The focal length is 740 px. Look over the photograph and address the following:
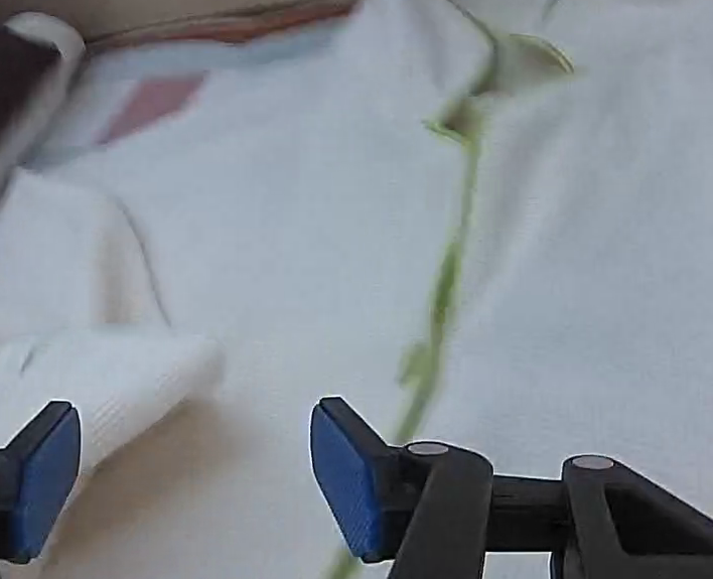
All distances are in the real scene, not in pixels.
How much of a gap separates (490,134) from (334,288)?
0.277 feet

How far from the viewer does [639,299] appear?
0.746 feet

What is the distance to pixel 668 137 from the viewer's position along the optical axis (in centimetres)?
25.5

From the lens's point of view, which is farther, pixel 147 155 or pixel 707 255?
pixel 147 155

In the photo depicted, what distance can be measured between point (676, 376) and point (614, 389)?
0.063ft

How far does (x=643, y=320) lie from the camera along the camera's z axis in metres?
0.223

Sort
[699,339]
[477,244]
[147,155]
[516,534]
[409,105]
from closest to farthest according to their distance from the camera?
[516,534] < [699,339] < [477,244] < [409,105] < [147,155]

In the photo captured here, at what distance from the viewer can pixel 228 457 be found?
256mm

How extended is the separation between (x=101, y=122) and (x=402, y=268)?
288 mm

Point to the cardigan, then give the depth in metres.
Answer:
(658,205), 0.242 metres

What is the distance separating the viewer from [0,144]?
1.540 feet

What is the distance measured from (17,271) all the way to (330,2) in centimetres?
24.4

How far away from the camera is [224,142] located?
0.374 m

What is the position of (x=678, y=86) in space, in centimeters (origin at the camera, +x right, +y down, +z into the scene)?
(12.7, -7.4, 26.5)

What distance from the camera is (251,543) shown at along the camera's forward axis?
0.761 feet

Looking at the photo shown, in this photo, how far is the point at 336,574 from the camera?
214mm

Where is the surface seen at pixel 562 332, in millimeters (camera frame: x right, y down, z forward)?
(66, 14, 232)

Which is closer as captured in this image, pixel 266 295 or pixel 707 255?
pixel 707 255

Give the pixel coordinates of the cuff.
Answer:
(134,377)
